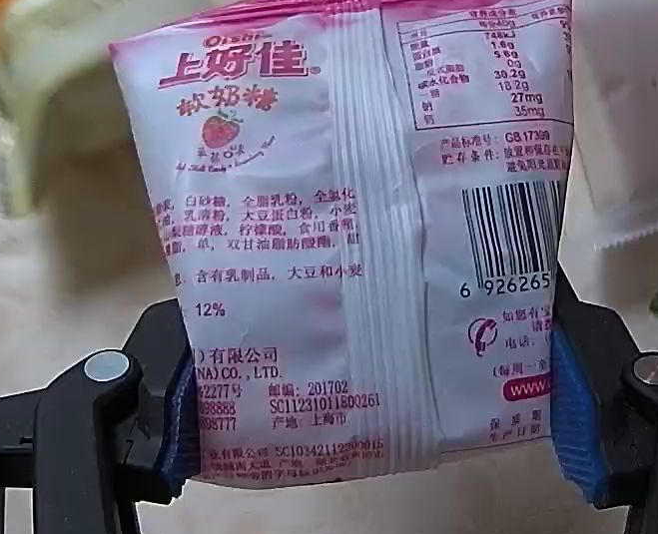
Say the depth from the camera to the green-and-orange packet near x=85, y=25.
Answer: 0.164 meters.
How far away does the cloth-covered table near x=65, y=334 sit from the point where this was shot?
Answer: 0.203 meters.
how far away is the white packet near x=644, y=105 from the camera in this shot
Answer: 0.191 meters.
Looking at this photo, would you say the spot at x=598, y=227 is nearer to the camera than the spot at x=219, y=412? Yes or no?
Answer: No.
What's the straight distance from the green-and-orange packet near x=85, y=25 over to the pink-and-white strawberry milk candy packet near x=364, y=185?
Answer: 0.120 meters.
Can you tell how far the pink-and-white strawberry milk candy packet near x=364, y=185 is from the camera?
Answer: 0.094 meters.
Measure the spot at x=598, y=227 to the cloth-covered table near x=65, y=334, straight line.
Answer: 0.186 meters.
